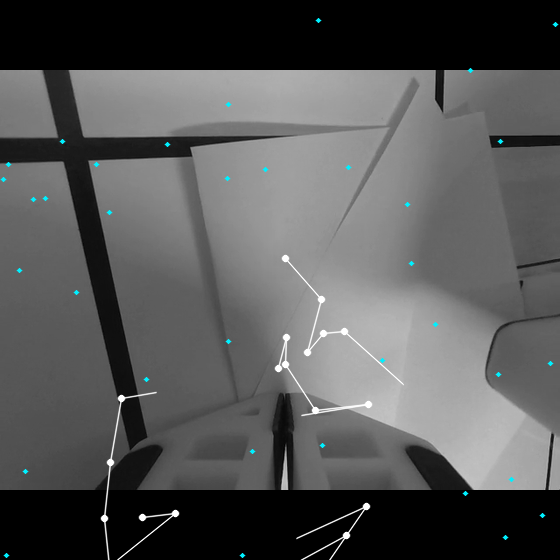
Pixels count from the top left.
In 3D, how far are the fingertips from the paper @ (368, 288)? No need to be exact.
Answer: 0.04 m.
